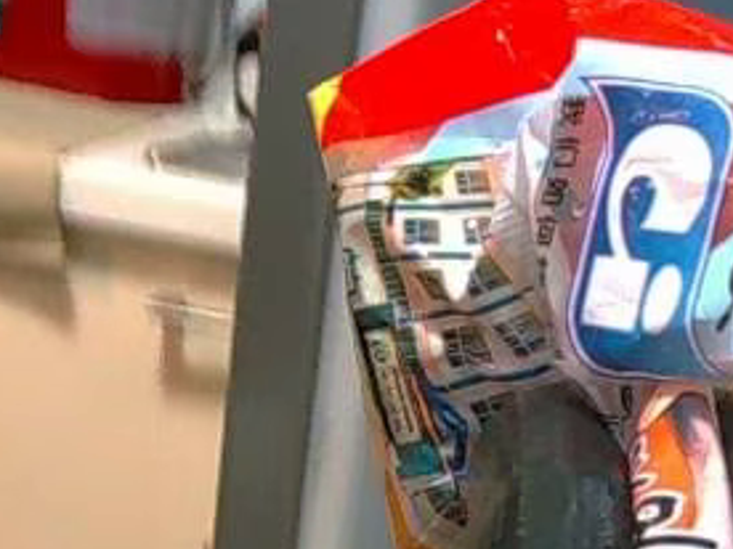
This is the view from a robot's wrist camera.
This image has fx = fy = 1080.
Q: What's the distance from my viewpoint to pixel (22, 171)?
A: ~779 mm
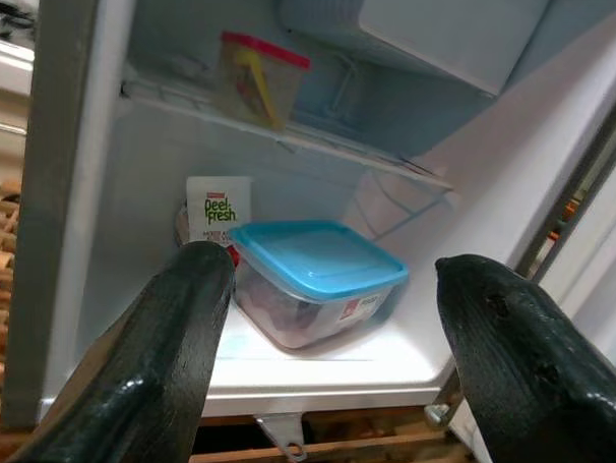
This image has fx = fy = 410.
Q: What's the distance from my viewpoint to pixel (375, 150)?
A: ~527 mm
